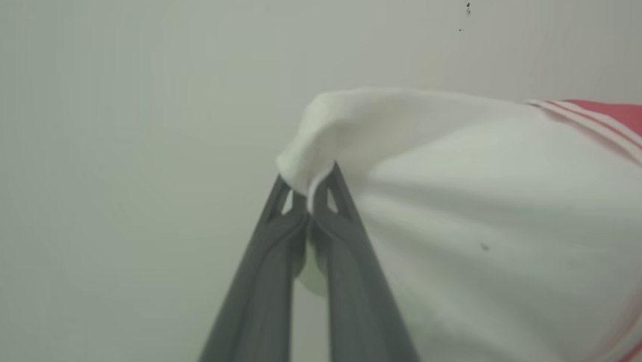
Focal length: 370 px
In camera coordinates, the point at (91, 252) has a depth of 36.0 cm.
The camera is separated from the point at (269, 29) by 33.6 cm.
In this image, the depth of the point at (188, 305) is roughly 37.1 cm.
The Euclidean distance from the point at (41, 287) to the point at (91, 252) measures 7.3 cm.
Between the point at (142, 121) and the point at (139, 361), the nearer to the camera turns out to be the point at (142, 121).
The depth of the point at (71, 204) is 34.7 cm.
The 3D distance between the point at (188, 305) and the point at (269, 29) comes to 28.1 cm.
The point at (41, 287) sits 37.4 cm from the camera.
